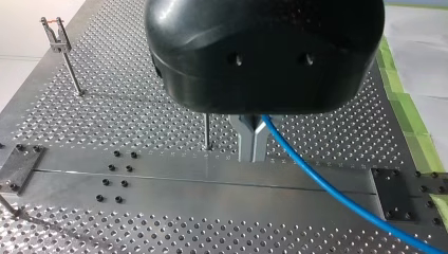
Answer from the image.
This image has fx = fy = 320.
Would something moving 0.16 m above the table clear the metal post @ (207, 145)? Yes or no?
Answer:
yes
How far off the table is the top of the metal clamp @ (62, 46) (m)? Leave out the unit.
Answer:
0.149
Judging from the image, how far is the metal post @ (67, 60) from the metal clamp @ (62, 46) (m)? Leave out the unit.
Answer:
0.037
